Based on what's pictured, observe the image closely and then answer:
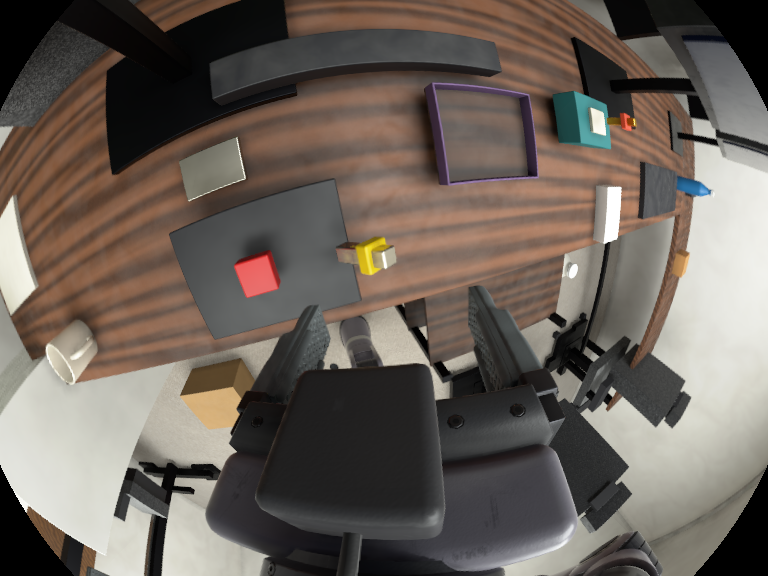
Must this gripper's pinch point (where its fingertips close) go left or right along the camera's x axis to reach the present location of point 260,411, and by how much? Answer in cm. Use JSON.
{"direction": "left", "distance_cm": 4.8}

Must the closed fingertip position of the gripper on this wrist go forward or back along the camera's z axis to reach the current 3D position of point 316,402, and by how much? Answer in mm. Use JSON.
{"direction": "back", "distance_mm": 110}

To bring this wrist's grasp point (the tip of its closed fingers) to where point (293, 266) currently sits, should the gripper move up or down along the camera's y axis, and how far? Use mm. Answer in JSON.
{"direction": "up", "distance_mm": 38}

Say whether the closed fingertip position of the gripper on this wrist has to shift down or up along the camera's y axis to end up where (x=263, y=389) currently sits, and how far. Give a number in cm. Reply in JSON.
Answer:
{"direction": "down", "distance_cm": 2.6}

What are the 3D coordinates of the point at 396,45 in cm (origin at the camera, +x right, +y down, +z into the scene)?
(1.4, -26.8, 19.0)

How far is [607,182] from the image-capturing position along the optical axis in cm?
40.2

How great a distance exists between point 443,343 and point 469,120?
50.8 centimetres

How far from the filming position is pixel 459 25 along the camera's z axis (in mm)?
221

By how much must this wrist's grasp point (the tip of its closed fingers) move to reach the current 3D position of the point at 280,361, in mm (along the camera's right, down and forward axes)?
(-55, 17, -48)

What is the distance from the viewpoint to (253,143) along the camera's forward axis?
24.2cm

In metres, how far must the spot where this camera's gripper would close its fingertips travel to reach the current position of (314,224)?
0.13

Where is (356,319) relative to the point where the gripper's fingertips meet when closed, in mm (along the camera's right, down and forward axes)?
(-125, 119, 931)

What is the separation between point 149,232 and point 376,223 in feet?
1.06

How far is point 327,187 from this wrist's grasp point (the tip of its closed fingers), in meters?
0.14

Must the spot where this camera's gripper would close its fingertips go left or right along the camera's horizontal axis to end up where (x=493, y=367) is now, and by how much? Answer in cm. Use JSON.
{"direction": "right", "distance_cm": 4.1}

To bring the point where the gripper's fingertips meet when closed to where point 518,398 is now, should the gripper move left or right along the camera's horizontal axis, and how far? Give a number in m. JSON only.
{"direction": "right", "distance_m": 0.032}

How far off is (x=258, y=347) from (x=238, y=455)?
4.168ft

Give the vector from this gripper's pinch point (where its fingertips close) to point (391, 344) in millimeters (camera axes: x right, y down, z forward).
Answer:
(33, 287, 1189)

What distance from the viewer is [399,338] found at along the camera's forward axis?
1343 millimetres

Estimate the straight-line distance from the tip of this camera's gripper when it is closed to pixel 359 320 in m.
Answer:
0.94
